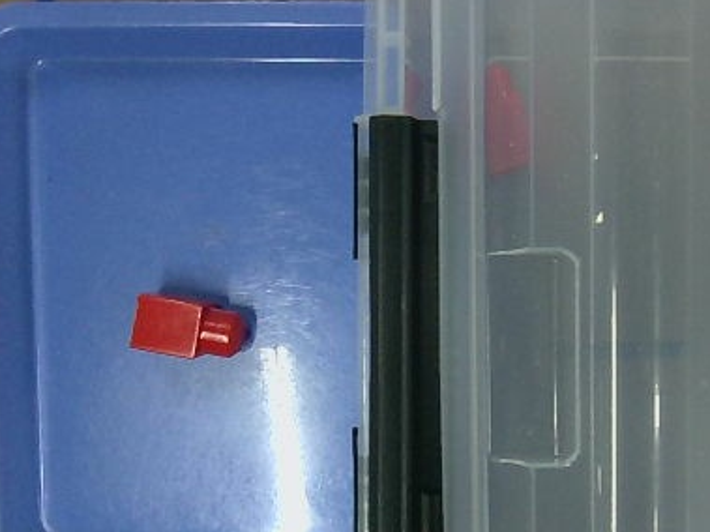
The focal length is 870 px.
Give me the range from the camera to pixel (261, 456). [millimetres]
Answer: It's roughly 513 millimetres from the lens.
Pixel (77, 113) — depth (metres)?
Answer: Depth: 0.527 metres.
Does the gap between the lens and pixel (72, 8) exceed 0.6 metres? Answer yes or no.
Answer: No.
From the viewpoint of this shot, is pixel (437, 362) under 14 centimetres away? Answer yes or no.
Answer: No.
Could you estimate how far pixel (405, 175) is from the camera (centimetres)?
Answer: I'd estimate 33.0 centimetres.
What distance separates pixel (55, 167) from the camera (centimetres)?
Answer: It's about 52.9 centimetres away.
